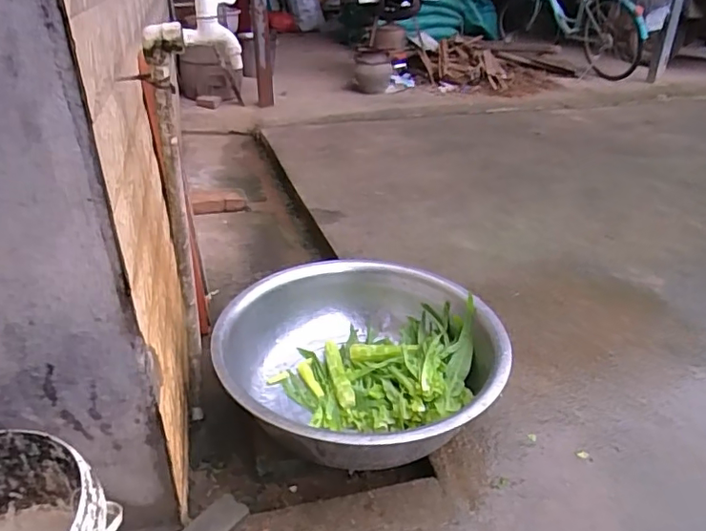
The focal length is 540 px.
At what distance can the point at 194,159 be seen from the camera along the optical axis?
263.7 centimetres

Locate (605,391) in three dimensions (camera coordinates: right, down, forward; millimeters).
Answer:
(492, 245, 1061)

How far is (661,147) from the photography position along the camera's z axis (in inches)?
82.13

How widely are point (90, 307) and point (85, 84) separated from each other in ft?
0.843

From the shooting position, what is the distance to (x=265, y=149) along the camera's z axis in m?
2.673

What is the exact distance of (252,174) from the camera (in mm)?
2400

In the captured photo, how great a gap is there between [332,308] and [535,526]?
2.001ft

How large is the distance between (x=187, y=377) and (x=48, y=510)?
1.274ft

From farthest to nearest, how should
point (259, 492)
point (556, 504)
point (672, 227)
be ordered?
point (672, 227)
point (259, 492)
point (556, 504)

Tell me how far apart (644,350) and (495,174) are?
0.978 m

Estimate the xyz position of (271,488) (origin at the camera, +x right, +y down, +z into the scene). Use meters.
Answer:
(-0.145, 0.395, 0.964)

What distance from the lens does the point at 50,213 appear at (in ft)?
1.887

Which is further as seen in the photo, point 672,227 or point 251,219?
point 251,219

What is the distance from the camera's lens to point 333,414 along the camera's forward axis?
3.427 ft

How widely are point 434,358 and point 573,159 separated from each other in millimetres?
1316

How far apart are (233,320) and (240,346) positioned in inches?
2.26

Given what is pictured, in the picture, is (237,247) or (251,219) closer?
(237,247)

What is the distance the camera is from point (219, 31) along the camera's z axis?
2.387ft

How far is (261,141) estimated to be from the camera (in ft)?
9.040

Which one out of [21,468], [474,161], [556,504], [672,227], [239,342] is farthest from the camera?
[474,161]

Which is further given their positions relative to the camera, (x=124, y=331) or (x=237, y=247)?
(x=237, y=247)

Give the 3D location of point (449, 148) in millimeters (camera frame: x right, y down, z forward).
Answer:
(402, -485, 2258)

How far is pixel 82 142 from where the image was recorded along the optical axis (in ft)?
1.801
